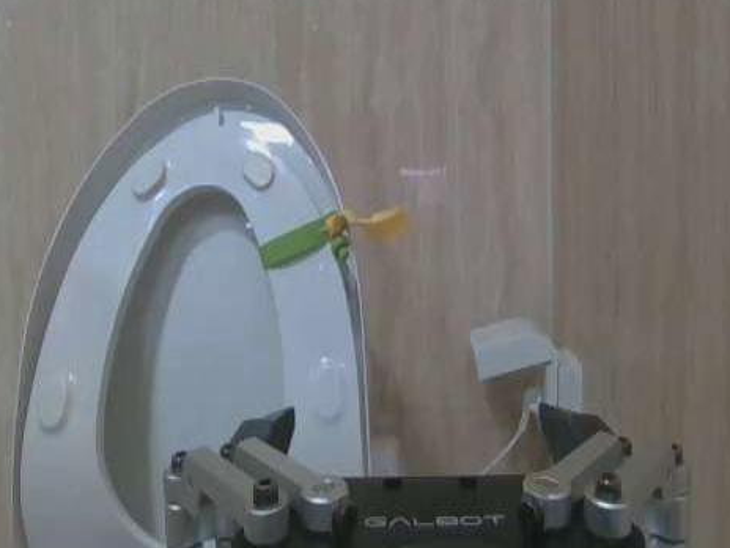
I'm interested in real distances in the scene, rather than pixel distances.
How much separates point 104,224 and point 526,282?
2.050 ft

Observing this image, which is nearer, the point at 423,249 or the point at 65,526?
the point at 65,526

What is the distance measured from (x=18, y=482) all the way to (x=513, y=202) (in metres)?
0.729

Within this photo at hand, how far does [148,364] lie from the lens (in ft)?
2.017

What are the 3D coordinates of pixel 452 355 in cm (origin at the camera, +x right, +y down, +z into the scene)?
(14.9, 10.3, 86.8)

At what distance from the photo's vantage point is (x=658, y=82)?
0.479 meters

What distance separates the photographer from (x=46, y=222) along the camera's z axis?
906 millimetres

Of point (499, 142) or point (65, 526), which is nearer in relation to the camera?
point (65, 526)

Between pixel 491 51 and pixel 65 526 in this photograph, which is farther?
pixel 491 51

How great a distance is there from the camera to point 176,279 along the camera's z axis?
62.6 cm

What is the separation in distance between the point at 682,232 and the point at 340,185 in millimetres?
550

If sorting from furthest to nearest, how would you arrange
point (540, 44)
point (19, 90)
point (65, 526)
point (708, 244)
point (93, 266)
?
point (19, 90)
point (540, 44)
point (93, 266)
point (65, 526)
point (708, 244)

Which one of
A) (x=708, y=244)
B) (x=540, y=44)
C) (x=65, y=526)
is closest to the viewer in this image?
(x=708, y=244)

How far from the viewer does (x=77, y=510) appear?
54.9 cm

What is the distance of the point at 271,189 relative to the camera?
0.586 meters

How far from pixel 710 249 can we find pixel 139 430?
60.1cm

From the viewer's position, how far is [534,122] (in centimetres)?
83.6

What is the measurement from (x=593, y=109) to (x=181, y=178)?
51.9 centimetres

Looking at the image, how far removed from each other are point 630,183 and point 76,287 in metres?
0.627

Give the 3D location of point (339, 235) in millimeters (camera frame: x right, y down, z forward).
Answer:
(-28, -32, 550)

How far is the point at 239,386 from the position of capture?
1.989ft

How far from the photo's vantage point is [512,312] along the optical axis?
854 mm

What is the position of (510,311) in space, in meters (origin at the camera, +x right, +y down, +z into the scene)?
(0.247, 0.046, 0.854)
